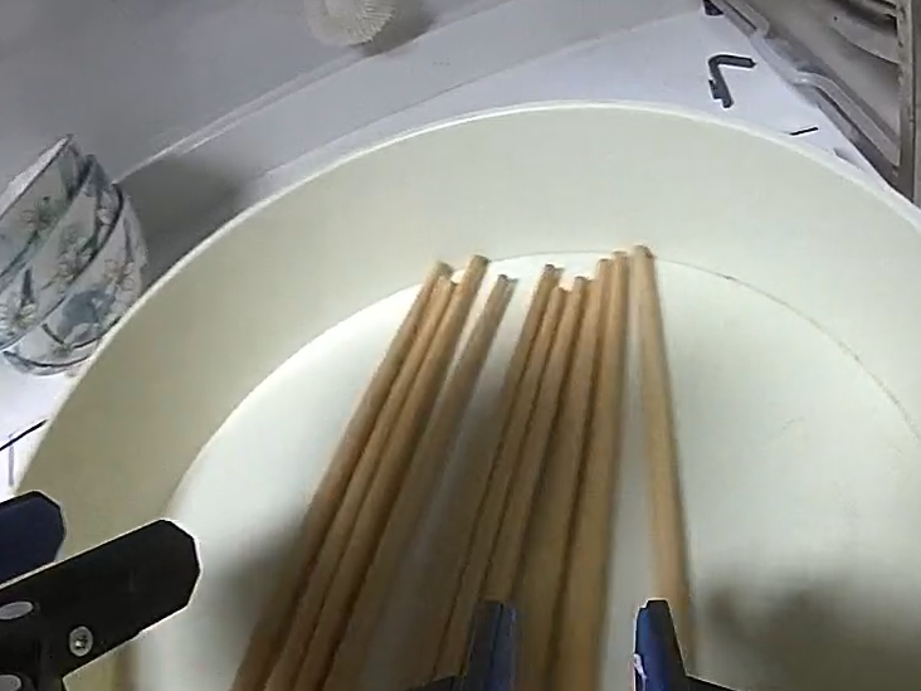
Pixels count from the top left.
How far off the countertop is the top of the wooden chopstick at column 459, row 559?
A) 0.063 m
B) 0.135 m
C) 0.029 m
C) 0.029 m
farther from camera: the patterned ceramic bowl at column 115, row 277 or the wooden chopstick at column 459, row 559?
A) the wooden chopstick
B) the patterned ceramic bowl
B) the patterned ceramic bowl
